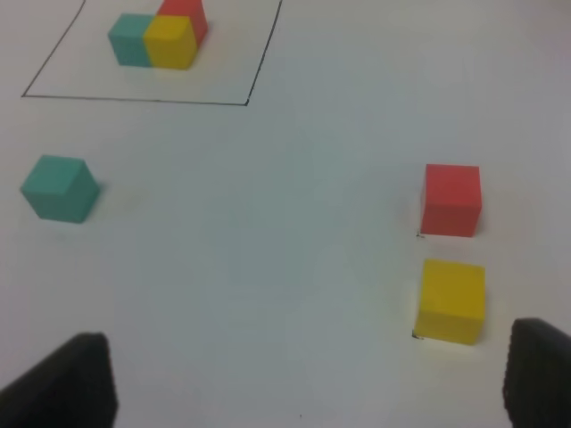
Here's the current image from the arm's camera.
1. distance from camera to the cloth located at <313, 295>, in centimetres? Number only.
not in the image
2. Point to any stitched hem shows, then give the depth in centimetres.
can't see any stitched hem shows
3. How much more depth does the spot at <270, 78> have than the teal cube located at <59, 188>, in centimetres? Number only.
13.6
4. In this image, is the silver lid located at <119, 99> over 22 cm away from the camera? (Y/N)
not visible
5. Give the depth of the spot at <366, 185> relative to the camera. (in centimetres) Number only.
47.4
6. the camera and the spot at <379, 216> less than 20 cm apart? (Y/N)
N
